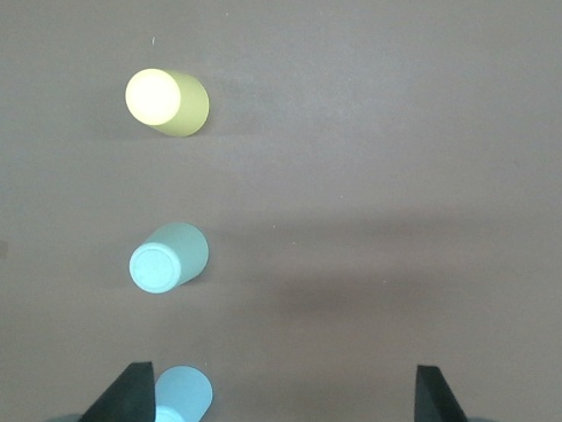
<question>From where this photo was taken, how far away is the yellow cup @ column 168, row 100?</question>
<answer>44.8 centimeters</answer>
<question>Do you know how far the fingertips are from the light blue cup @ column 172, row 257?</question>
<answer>34.2 centimeters</answer>
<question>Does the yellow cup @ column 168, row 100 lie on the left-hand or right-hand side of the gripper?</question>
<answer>left</answer>
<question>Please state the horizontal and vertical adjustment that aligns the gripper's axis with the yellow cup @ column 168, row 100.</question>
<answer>14.0 centimeters to the left / 14.1 centimeters up</answer>
